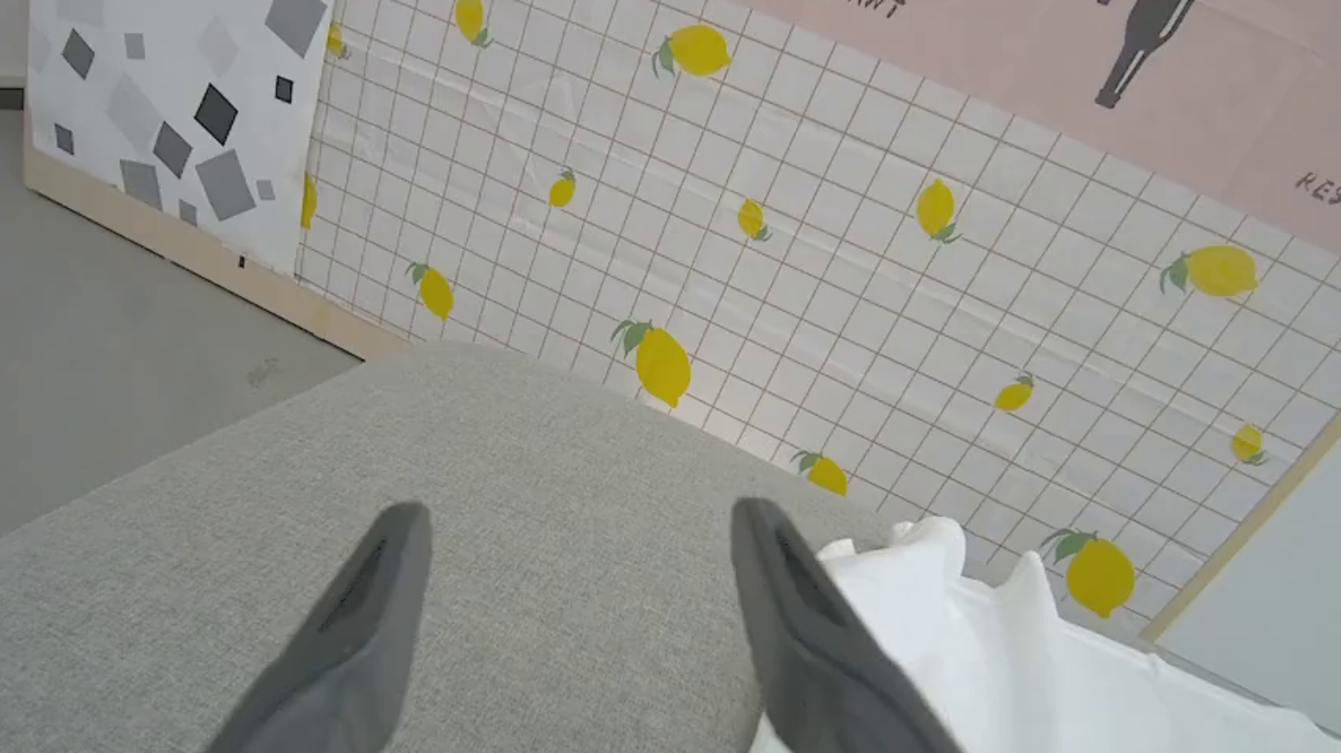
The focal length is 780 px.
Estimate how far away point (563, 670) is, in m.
0.287
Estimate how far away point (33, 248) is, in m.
1.230
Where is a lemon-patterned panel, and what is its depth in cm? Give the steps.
Pixel: (894, 248)
Edge pixels: (325, 64), (1288, 468)
Size in pixels = sqrt((1288 - 325)**2 + (468 - 64)**2) = 1044 px
Physical size ~ 126.7 cm
Depth = focal length * physical size / size in pixels = 780 * 126.7 / 1044 = 94.7 cm
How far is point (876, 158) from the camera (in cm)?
85.7
